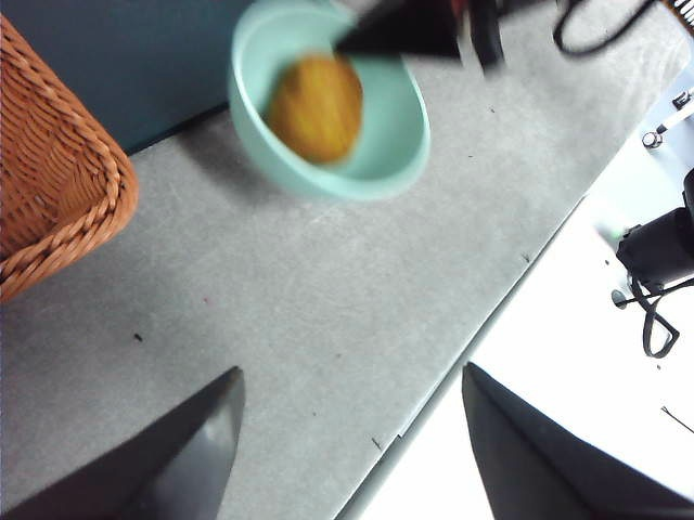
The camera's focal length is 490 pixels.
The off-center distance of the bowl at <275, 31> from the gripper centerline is 5.1 cm left.
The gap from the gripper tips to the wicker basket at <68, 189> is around 21.5 cm.
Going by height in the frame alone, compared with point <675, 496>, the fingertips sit higher.
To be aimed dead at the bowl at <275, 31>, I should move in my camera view up.
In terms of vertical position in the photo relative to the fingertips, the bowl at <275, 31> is further up.
